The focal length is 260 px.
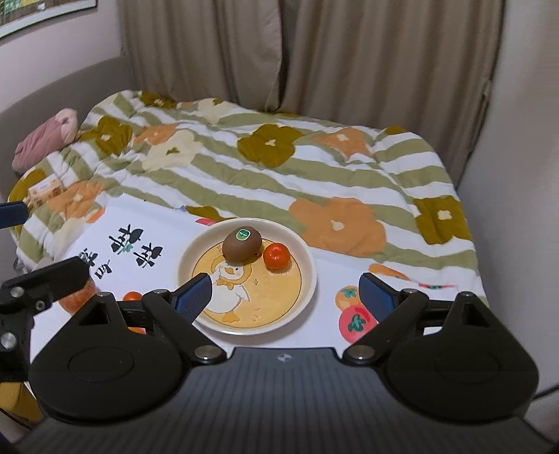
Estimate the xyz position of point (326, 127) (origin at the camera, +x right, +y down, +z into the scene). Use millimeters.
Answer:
(210, -415, 1181)

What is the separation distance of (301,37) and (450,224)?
0.978 meters

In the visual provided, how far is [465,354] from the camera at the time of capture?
0.046 meters

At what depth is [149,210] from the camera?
0.473 meters

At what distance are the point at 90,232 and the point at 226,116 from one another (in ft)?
3.039

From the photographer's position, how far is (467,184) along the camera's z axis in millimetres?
1057

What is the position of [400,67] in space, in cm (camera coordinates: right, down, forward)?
(55.0, -68.4, 98.2)

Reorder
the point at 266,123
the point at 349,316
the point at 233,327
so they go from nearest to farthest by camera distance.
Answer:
the point at 233,327, the point at 349,316, the point at 266,123

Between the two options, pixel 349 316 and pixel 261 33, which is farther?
pixel 261 33

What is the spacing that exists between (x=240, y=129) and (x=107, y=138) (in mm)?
636

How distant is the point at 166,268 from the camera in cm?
37.3

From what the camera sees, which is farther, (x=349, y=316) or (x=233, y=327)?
(x=349, y=316)

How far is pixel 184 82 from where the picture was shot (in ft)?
4.469

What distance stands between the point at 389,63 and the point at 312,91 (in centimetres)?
41.3

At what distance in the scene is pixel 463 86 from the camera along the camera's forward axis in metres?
0.906

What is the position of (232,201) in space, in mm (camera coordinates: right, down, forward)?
(-150, -39, 778)

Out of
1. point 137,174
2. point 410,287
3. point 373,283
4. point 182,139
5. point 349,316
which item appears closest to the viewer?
point 373,283

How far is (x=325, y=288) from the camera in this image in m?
0.364

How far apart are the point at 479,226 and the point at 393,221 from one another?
572mm

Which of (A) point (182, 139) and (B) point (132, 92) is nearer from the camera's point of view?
(A) point (182, 139)

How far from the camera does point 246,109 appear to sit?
1.263 m

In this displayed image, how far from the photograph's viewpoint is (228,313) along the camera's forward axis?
0.322 metres

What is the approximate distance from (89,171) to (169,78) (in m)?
0.835
